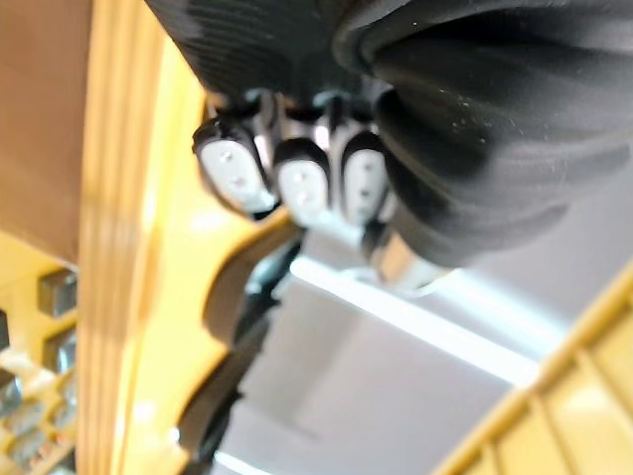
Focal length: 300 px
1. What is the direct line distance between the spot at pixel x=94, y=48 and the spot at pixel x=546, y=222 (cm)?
28.6 centimetres.
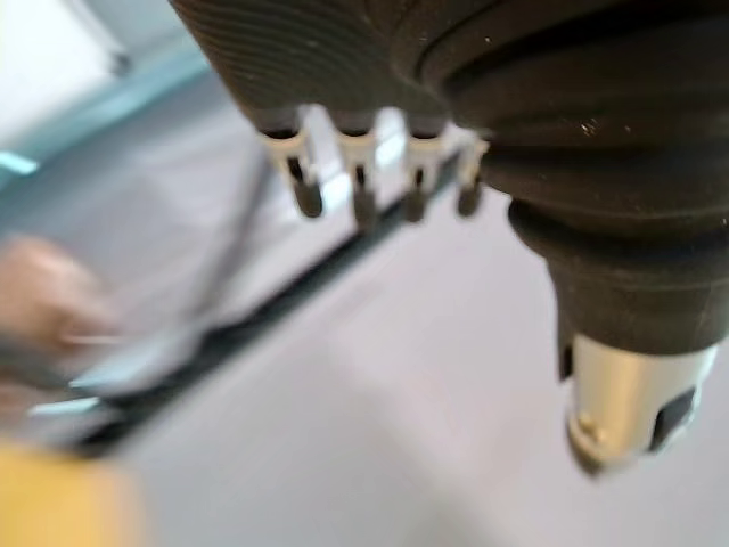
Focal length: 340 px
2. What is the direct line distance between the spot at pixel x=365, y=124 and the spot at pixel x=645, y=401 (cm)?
12.5 centimetres.
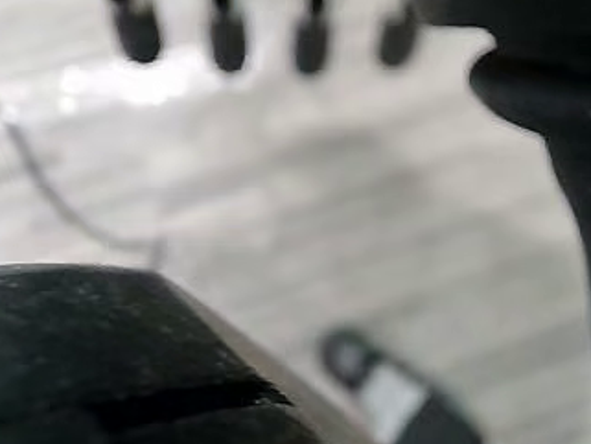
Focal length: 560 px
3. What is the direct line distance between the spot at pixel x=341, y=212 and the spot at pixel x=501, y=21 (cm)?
54.0 centimetres.
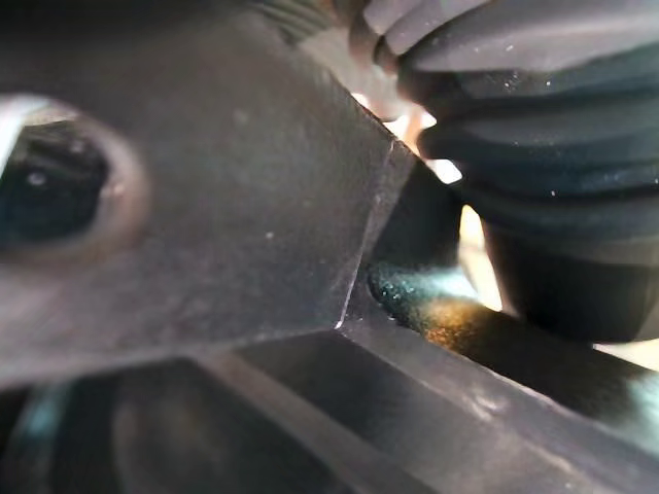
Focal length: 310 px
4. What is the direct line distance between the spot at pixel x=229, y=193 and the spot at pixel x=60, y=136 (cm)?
4.4 centimetres.
